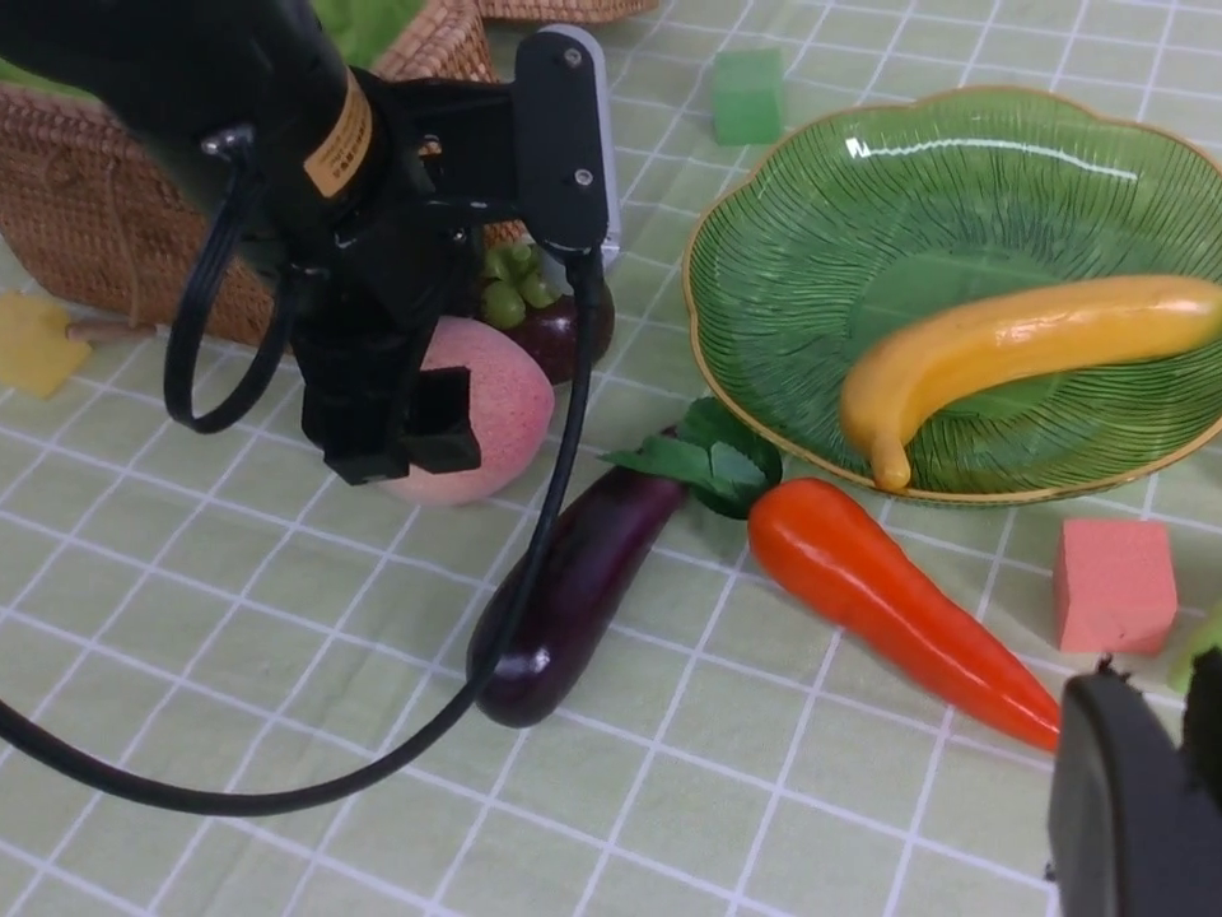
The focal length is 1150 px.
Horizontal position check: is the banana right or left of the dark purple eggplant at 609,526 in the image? right
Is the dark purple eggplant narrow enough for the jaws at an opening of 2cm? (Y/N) N
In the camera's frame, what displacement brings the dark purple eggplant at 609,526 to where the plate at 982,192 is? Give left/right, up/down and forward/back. 17.3cm right, then 15.8cm up, then 11.9cm forward
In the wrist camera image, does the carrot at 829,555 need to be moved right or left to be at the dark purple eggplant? left
